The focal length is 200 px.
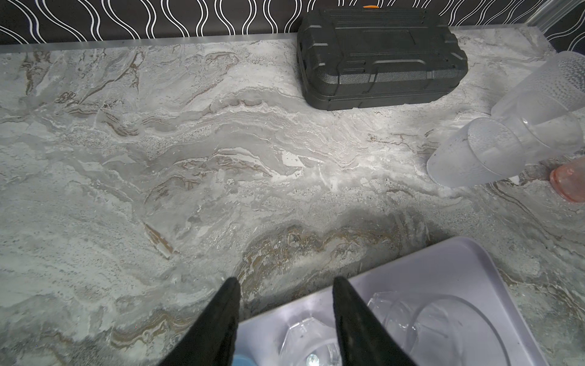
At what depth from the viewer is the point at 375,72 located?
0.905 ft

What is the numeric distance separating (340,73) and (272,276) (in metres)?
0.251

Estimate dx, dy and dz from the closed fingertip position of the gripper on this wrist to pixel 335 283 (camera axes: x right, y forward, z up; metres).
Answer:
(0.021, -0.003, 0.004)

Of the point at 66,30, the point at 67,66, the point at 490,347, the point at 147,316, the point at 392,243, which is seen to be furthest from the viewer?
the point at 66,30

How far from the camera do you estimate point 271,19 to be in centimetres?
37.8

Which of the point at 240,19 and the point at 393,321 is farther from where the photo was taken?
the point at 240,19

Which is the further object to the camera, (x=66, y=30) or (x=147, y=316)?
(x=66, y=30)

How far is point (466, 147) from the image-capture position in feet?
0.775

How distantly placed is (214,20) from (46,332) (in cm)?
44.0

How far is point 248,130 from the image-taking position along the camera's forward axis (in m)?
0.298

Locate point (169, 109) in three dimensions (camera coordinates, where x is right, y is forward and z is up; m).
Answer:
(-0.171, 0.295, 0.085)

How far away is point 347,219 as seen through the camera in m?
0.271

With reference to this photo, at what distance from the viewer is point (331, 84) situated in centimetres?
26.9

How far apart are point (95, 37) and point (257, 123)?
31.2cm

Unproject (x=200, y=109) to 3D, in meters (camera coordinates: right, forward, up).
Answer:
(-0.129, 0.301, 0.087)

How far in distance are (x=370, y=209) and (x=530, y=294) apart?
0.734ft

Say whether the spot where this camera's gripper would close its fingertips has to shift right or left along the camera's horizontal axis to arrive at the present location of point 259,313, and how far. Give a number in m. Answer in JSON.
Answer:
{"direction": "left", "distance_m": 0.032}

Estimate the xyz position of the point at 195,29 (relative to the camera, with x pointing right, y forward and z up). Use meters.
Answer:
(-0.165, 0.365, 0.238)

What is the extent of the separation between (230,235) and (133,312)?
116mm

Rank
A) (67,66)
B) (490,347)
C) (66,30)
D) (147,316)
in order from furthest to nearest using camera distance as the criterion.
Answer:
(66,30)
(67,66)
(147,316)
(490,347)

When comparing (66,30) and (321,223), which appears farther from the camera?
(66,30)

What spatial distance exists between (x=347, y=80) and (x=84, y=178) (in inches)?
13.74

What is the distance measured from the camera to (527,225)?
0.296 meters

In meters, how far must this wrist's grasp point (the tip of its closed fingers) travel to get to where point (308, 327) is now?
0.165

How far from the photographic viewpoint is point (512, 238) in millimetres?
287

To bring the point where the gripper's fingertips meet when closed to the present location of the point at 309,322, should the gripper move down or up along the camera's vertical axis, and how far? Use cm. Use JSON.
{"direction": "down", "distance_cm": 10.1}

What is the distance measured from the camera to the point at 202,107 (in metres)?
0.303
